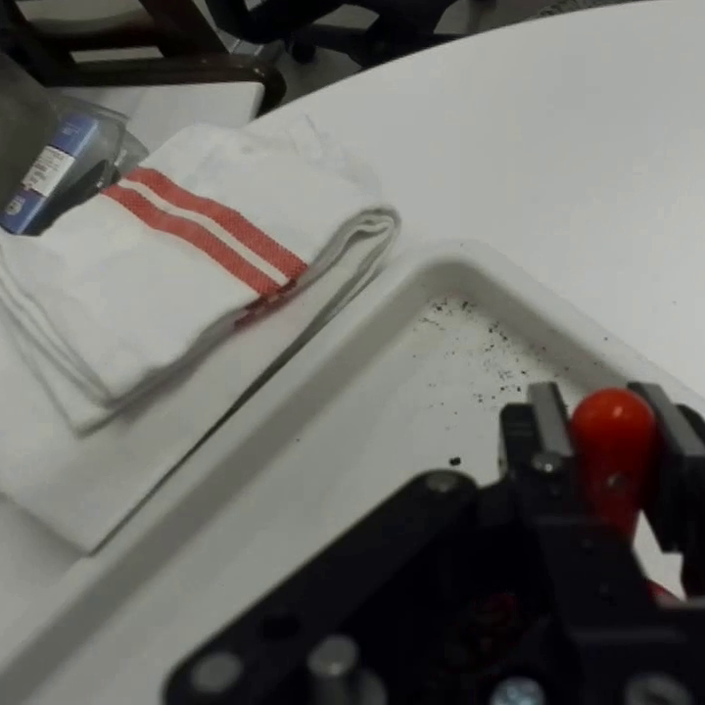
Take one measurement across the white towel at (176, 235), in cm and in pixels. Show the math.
Actual span ≈ 17.0 cm
Edge pixels: (14, 342), (324, 139)
Span in the image = √((324 − 14)² + (342 − 139)²) = 371 px
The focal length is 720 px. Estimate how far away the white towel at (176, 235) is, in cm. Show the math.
Depth = focal length × actual span / span in the image = 720 × 17.0 / 371 = 33.0 cm
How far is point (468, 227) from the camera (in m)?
0.35
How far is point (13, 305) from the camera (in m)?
0.32
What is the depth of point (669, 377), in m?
0.27
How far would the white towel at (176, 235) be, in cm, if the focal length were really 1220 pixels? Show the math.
Depth = focal length × actual span / span in the image = 1220 × 17.0 / 371 = 55.9 cm
